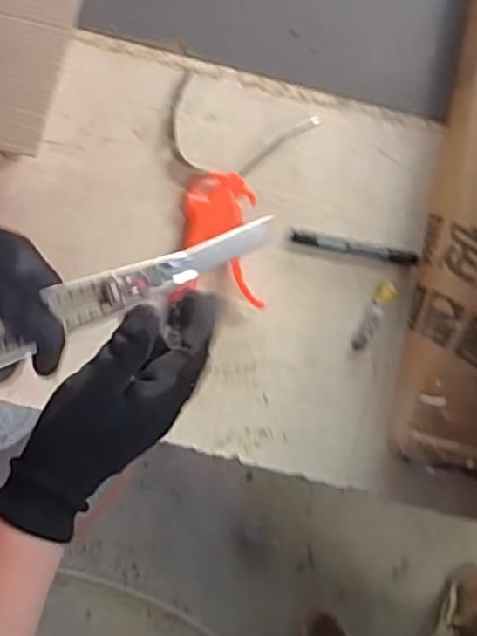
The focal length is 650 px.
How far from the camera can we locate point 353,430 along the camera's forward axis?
0.663 m

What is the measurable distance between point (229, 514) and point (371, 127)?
84.6 cm

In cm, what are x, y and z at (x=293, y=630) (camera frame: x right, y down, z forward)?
(8.8, 54.2, 128.2)

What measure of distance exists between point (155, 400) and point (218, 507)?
38.03 inches

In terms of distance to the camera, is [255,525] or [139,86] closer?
[139,86]

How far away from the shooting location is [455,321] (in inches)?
24.90

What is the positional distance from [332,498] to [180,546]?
0.983 ft

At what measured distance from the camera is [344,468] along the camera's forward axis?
25.86 inches

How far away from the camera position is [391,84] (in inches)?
28.12

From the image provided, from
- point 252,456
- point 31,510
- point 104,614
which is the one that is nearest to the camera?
point 31,510

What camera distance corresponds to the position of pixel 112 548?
125.1cm

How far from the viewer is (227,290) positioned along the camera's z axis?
0.650 metres

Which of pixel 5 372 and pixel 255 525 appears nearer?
pixel 5 372

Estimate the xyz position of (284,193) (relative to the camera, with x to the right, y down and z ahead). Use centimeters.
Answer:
(4.6, -13.1, 67.3)

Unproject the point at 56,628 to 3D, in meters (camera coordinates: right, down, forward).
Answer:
(-0.324, 0.531, 1.202)

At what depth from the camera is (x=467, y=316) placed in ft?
2.087

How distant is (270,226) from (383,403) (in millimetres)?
202

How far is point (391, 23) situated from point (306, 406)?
419mm

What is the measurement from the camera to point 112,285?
407mm

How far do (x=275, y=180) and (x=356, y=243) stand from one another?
10.3 cm

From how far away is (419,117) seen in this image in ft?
2.358

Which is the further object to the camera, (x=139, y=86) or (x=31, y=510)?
(x=139, y=86)

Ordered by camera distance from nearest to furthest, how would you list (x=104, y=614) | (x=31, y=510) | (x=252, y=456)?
(x=31, y=510) → (x=252, y=456) → (x=104, y=614)
